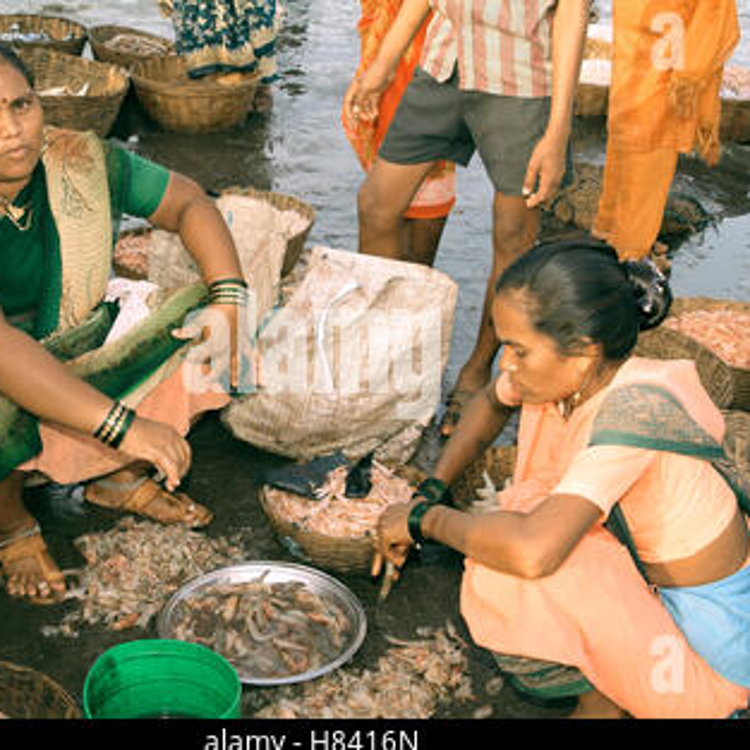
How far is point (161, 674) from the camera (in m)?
2.45
